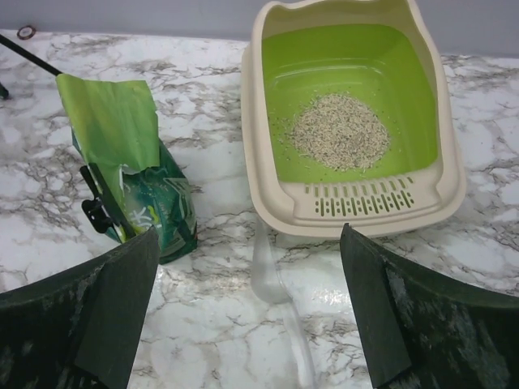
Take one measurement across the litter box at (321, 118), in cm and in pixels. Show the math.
True size ≈ 27.3 cm
Opposite edges: (243, 122), (450, 113)
Size in the image = sqrt((450 - 243)^2 + (122 - 113)^2) = 207 px
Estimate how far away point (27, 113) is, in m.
0.603
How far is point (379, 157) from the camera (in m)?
0.511
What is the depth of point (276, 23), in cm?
47.1
